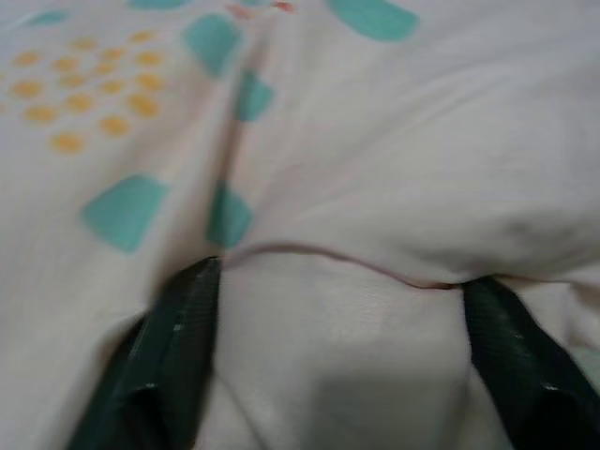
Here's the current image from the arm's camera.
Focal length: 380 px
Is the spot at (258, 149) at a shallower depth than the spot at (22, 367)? no
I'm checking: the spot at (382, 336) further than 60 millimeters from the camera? yes
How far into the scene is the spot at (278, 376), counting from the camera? Approximately 78 millimeters.
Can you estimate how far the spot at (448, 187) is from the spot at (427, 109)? Best guess: 26 millimeters.
